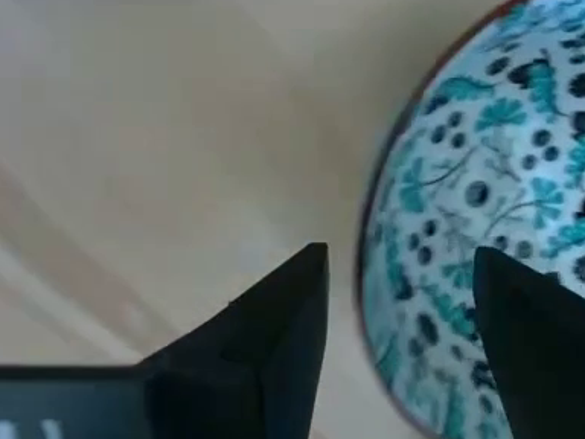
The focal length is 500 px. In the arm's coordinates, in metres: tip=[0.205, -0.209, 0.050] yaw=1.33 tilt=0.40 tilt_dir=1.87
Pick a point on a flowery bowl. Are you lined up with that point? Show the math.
Flowery bowl: pixel (569, 205)
Going straight down, the gripper lands at: (355, 232)
Gap right in the image ≈ 0.075 m
Gap up in the image ≈ 0.003 m
Image right, in the arm's axes = (cos(yaw), sin(yaw)) = (cos(1.33), sin(1.33)) = (0.238, 0.971)
Image up, in the arm's axes = (-sin(yaw), cos(yaw)) = (-0.971, 0.238)
Move = gap right * image right + gap up * image up = 0.075 * (0.238, 0.971) + 0.003 * (-0.971, 0.238) = (0.015, 0.074) m
Goal = tip + move = (0.205, -0.209) + (0.015, 0.074) = (0.220, -0.135) m
Distance to move = sqrt(0.015^2 + 0.074^2) = 0.076 m
Lined up (within 0.02 m)? 0.076 >= 0.02, so no
